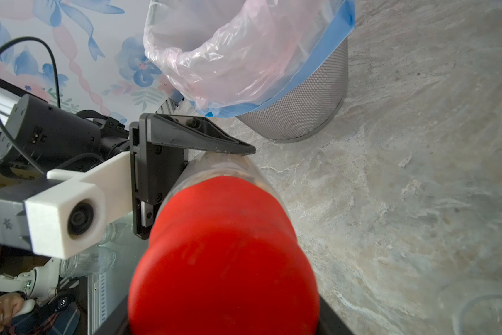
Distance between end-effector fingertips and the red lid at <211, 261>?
about 2 inches
